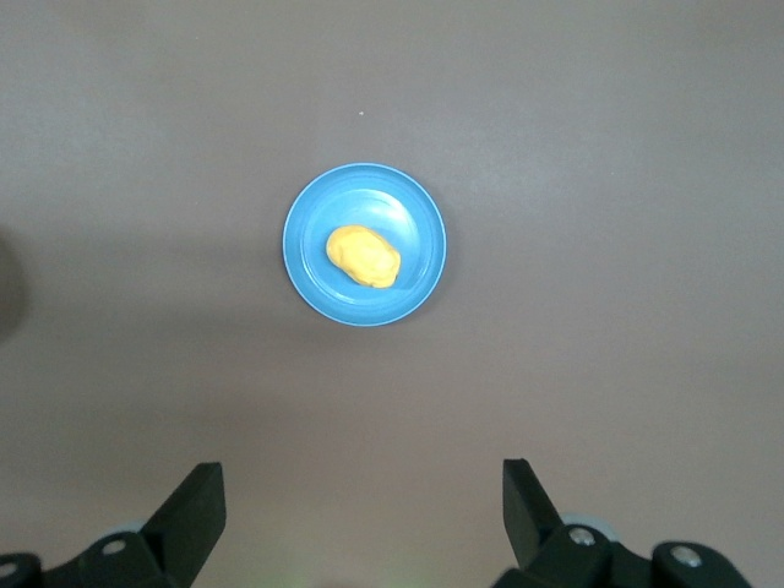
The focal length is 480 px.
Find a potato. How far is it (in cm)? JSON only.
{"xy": [364, 256], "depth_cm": 54.0}
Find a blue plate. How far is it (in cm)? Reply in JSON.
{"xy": [417, 208], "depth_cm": 56.5}
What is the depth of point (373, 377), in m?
0.62
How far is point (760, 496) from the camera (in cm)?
64.1
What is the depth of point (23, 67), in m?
0.55
